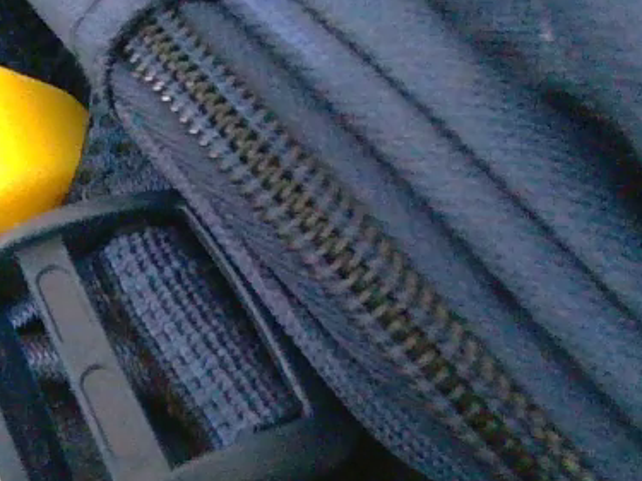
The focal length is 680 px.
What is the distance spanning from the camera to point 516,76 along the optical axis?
66mm

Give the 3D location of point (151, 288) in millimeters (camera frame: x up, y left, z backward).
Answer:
(-5, 17, -65)

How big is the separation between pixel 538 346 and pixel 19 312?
0.051 metres

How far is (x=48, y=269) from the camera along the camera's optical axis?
64 millimetres

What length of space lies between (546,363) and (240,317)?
2.8 centimetres

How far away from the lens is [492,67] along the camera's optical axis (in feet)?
0.218

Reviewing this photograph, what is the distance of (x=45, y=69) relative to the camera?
9.3cm

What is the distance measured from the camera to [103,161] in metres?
0.079

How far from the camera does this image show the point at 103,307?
0.065m

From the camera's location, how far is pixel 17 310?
2.63 inches

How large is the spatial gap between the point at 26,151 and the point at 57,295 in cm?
2.1

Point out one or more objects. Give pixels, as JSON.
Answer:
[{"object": "strap buckle", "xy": [79, 401]}]

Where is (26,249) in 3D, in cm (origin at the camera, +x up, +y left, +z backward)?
(-0.1, 2.9, -6.4)

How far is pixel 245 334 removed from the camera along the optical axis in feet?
0.214
